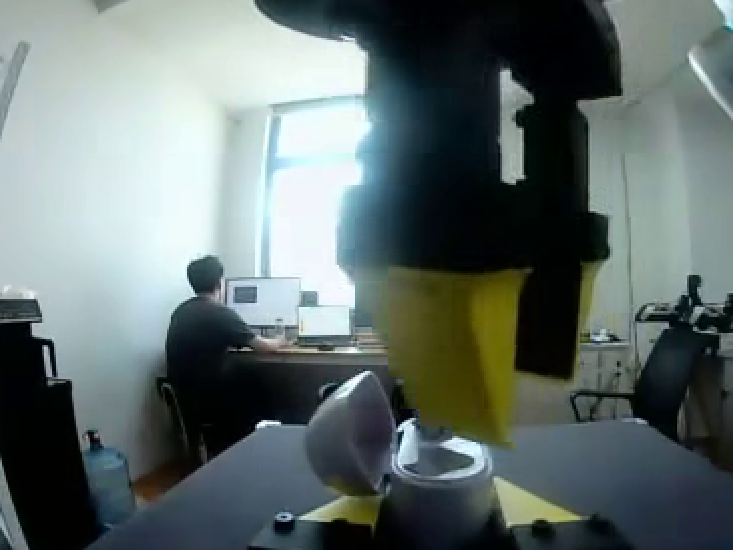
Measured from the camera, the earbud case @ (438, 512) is three inches away.
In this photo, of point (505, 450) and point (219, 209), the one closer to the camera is point (505, 450).
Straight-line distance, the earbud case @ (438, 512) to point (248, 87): one hundred thirty inches.
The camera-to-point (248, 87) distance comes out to one hundred thirteen inches.
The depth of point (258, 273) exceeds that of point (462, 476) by one hundred twenty-one inches.
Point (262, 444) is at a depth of twenty-four inches.
